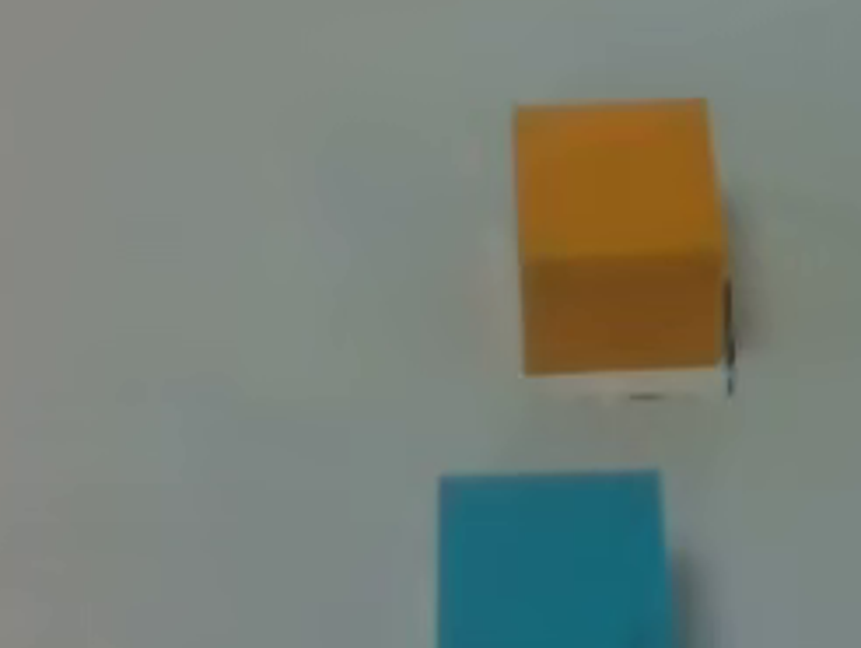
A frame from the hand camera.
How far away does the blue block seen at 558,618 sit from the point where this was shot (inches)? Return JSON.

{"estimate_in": 14.3}

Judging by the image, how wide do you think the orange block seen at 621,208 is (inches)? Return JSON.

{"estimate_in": 1.6}

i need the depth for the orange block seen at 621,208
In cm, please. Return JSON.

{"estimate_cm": 41.7}

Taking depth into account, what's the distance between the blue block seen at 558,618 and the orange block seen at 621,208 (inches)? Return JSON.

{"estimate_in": 3.6}

